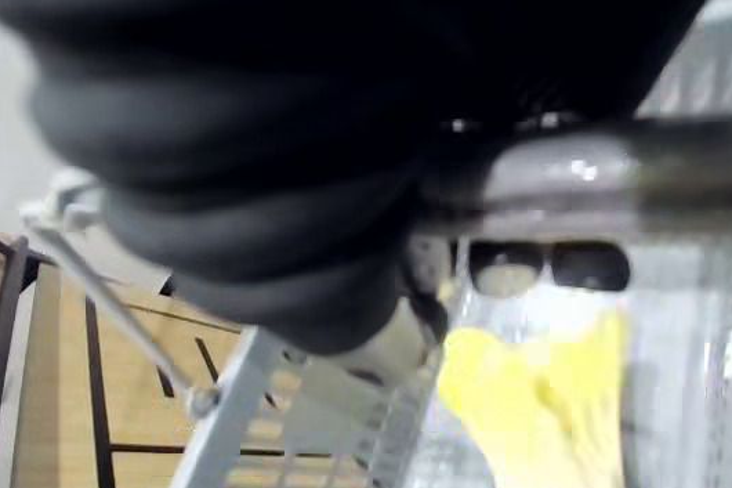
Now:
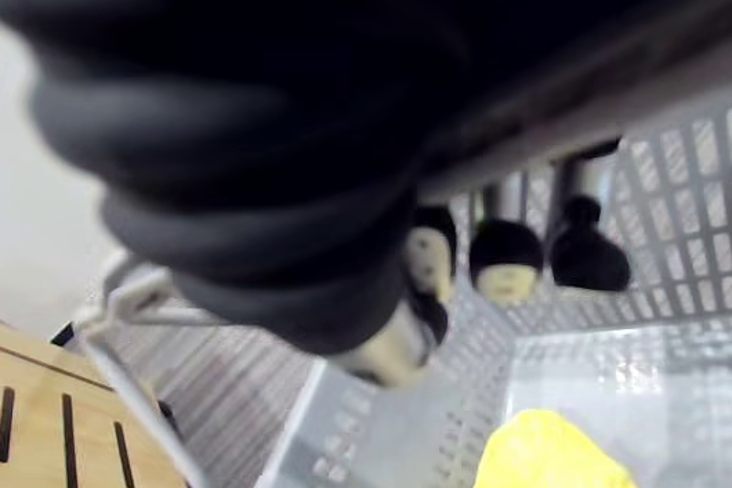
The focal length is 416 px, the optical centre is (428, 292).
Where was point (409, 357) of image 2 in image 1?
on the gripper
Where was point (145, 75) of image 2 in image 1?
on the gripper
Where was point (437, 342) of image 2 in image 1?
on the gripper
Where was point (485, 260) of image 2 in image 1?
on the gripper
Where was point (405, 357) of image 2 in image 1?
on the gripper
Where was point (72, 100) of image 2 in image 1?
on the gripper
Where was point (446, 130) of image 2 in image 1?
on the gripper
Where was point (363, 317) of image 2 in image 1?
on the gripper
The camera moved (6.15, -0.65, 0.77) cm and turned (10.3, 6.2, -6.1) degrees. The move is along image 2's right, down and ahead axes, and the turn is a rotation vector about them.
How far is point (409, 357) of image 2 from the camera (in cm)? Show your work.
Match in image 1: it moves with the camera, so can't triangulate
Estimated depth ≈ 9.3 cm
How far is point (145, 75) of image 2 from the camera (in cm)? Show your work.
Match in image 1: it moves with the camera, so can't triangulate
Estimated depth ≈ 4.3 cm
